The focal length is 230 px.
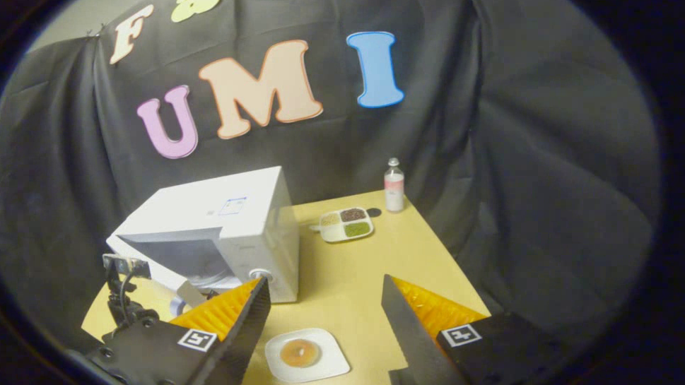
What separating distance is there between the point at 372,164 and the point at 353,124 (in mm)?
192

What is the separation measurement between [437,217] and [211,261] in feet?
3.23

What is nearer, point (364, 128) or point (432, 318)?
point (432, 318)

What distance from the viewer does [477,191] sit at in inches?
36.39

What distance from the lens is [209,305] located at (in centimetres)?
9.5

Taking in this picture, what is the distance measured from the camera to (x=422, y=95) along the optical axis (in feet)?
2.45

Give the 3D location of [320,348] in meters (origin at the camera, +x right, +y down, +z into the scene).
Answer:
(-0.036, 0.366, 0.361)

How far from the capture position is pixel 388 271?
55.3 centimetres

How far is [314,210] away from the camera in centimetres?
88.0

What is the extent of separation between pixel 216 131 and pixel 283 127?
26.1 cm

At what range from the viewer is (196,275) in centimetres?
52.4

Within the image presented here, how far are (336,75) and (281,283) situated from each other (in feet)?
2.38

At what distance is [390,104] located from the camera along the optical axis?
75.8 centimetres

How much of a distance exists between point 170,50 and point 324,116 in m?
0.72

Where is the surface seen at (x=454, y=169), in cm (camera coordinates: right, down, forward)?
(51.1, -11.6, 94.2)

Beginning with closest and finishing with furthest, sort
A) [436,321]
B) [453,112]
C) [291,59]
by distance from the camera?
[436,321]
[291,59]
[453,112]

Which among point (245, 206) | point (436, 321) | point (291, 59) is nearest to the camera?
point (436, 321)

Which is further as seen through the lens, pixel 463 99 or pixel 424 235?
pixel 463 99

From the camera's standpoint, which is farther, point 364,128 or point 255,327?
point 364,128

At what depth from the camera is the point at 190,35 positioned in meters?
0.50

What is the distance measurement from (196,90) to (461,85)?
103.5cm

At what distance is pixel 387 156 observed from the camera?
33.72 inches

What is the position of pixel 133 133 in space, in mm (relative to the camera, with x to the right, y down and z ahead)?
(-921, -298, 651)
